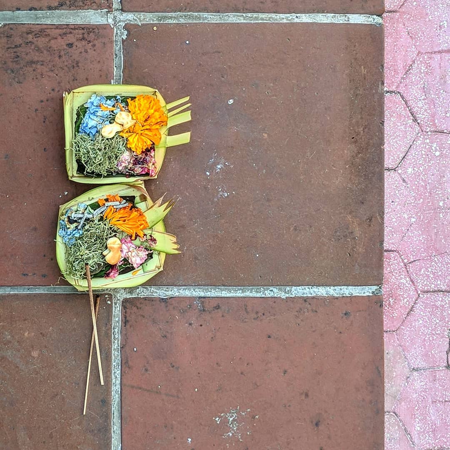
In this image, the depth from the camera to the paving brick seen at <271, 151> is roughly 820 mm.
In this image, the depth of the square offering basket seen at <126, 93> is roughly 780 mm.
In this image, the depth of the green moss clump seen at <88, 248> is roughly 763 mm.
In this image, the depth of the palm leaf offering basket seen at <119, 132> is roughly 764 mm.
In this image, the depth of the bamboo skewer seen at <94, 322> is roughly 797 mm.
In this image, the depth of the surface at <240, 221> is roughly 821 mm.
